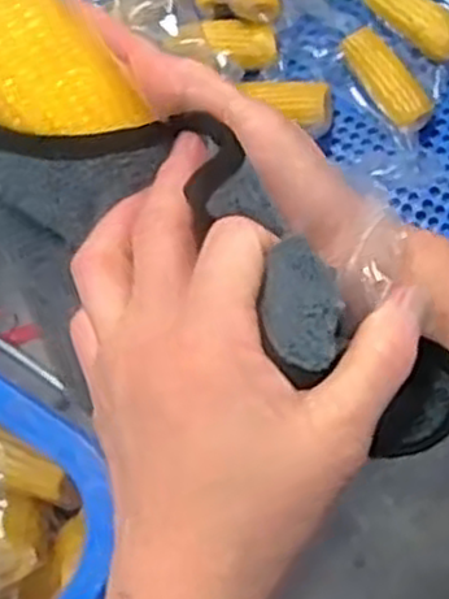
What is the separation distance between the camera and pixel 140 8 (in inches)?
34.22

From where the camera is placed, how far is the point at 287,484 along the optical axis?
10.89 inches

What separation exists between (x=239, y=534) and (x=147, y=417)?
4.5cm

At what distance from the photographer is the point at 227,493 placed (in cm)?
27.4

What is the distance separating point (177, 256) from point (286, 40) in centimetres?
65.0

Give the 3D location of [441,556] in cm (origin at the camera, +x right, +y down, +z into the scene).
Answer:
(18.7, 21.7, 78.4)

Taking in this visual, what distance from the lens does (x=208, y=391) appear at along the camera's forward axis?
276mm

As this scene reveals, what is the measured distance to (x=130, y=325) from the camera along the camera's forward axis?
30.8 cm

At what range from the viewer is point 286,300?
28.6cm

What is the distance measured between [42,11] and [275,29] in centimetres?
58.4

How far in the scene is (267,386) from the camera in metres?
0.28

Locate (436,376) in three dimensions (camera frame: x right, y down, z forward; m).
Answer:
(0.076, 0.027, 0.324)

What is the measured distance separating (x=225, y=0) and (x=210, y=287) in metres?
0.65

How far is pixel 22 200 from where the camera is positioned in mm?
341

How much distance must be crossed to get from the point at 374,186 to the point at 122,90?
0.56 metres

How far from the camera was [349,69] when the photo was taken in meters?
0.85

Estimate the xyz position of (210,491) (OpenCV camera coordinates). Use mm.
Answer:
(-3, 55, 275)
